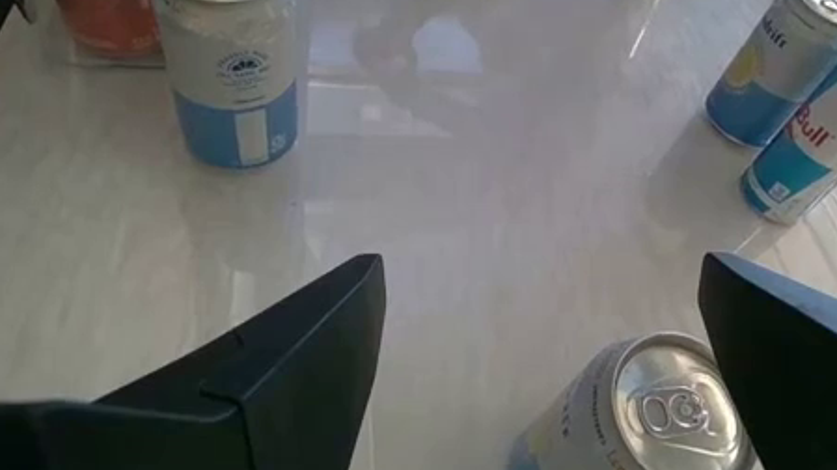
lateral offset of the can near 651,426 from the gripper fingers? Use millimetres. Positive means left.
=> -40
how far is the can near 651,426 in front of gripper along the direction its pointing
Use millimetres.
=> 56
I want to point straight at the can near 651,426. In my camera view, up or down?
=> down
